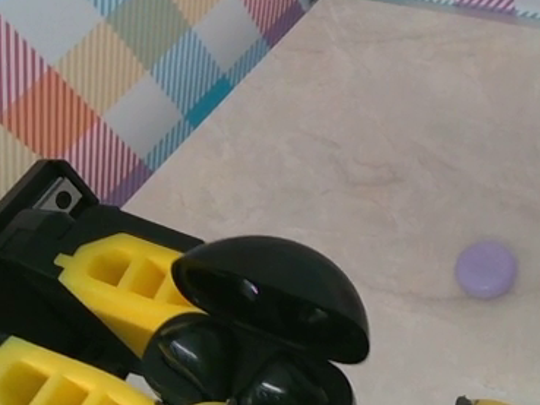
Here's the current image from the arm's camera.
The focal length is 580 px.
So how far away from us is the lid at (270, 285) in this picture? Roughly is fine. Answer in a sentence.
It's roughly 11cm from the lens.
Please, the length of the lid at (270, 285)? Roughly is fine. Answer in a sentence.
I make the lid at (270, 285) about 4cm.
